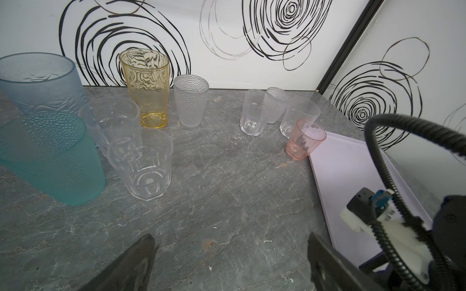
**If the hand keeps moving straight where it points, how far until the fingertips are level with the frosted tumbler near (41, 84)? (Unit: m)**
0.16 m ahead.

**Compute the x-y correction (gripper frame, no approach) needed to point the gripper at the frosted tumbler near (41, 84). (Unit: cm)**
Go 24 cm left and 6 cm up.

